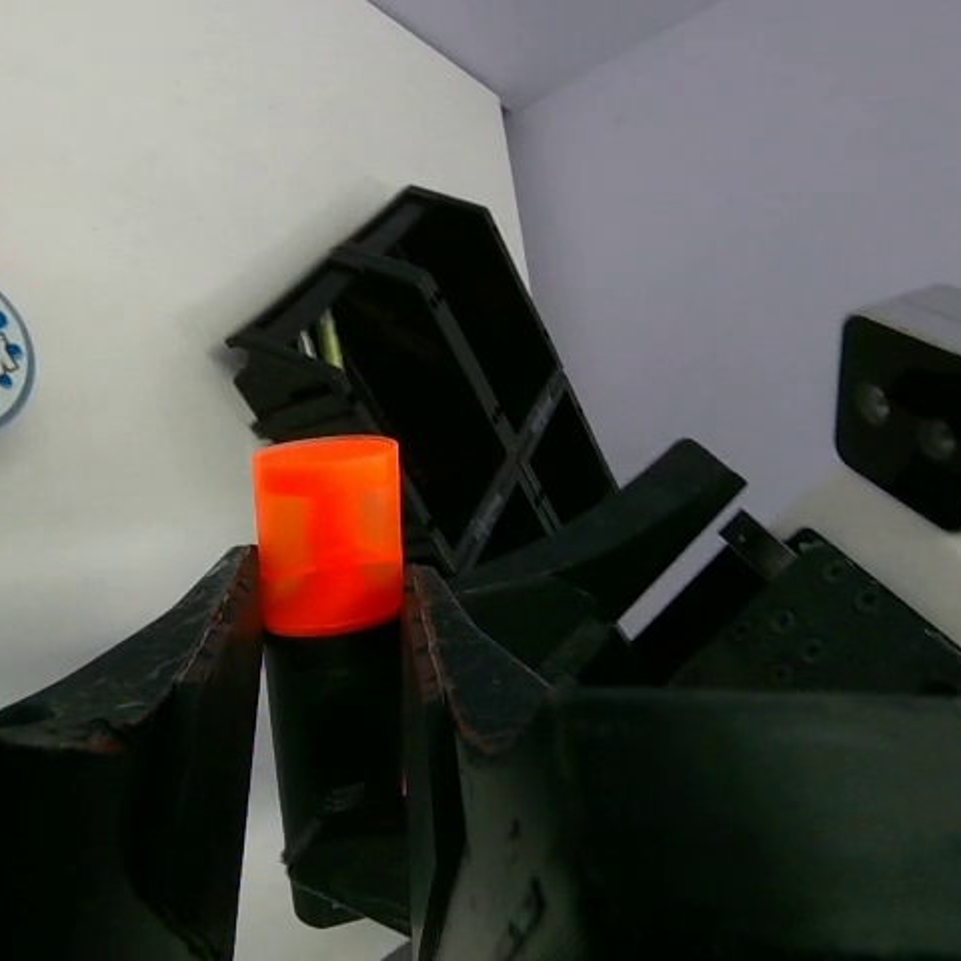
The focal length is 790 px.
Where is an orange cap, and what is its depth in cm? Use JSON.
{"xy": [331, 539], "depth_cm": 13.3}
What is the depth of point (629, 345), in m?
0.764
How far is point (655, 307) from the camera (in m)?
0.746
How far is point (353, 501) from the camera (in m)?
0.134
